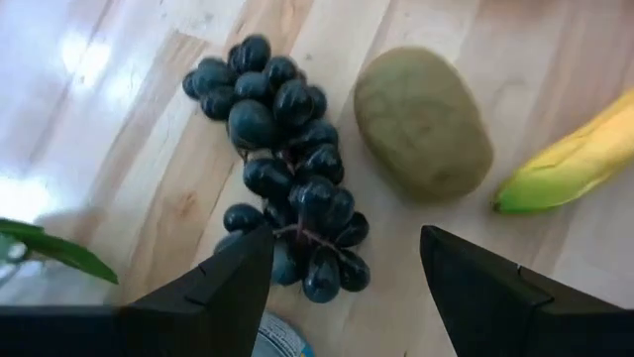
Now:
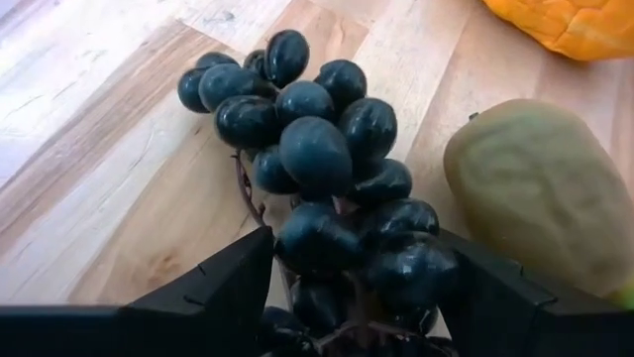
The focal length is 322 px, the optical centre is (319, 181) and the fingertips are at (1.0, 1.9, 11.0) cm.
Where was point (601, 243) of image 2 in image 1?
[435, 159]
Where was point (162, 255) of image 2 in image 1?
[186, 195]
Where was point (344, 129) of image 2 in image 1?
[274, 104]
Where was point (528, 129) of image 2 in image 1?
[386, 78]
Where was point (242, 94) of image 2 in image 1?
[218, 87]
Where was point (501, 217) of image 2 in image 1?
[378, 146]
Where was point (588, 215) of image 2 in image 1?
[426, 139]
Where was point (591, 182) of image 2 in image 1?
[426, 115]
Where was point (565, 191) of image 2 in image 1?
[407, 124]
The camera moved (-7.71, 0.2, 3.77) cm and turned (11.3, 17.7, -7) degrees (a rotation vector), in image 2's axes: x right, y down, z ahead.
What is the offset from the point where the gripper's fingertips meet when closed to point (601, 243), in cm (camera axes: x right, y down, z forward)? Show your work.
Same point in image 1: (435, 159)
Lens distortion: small
Without the rotation = (435, 159) rotated by (-11.3, -17.7, 7) degrees = (329, 230)
Shift in x = 329 - 601 = -272 px
Pixels from centre = 329 - 319 = 10 px
Depth = (focal length * move right - pixels from centre * move ahead) / shift = (322 * (-7.71) - 10 * 3.77) / (-272) = (-2482.62 - 37.7) / (-272) = -2520.32 / (-272) = 9.3 cm
Right of the camera = (x - centre x) * depth / focal length = (601 - 319) * 9.3 / 322 = 8.1 cm
Down from the camera = (y - centre y) * depth / focal length = (243 - 181) * 9.3 / 322 = 1.8 cm
Offset = (right, down, depth) - fingertips = (8.1, 1.8, 9.3) - (1.0, 1.9, 11.0) = (7.1, -0.1, -1.7) cm
Between the fingers? no
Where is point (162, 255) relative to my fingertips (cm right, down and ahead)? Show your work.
Same point in image 1: (186, 195)
Lens distortion: small
Without the rotation = (186, 195) rotated by (-11.3, -17.7, 7) degrees = (36, 243)
Shift in x = 36 - 162 = -126 px
Pixels from centre = 36 - 319 = -283 px
Depth = (focal length * move right - pixels from centre * move ahead) / shift = (322 * (-7.71) - (-283) * 3.77) / (-126) = (-2482.62 - (-1066.91)) / (-126) = -1415.71 / (-126) = 11.2 cm
Right of the camera = (x - centre x) * depth / focal length = (162 - 319) * 11.2 / 322 = -5.5 cm
Down from the camera = (y - centre y) * depth / focal length = (255 - 181) * 11.2 / 322 = 2.6 cm
Offset = (right, down, depth) - fingertips = (-5.5, 2.6, 11.2) - (1.0, 1.9, 11.0) = (-6.5, 0.7, 0.2) cm
Between the fingers? no
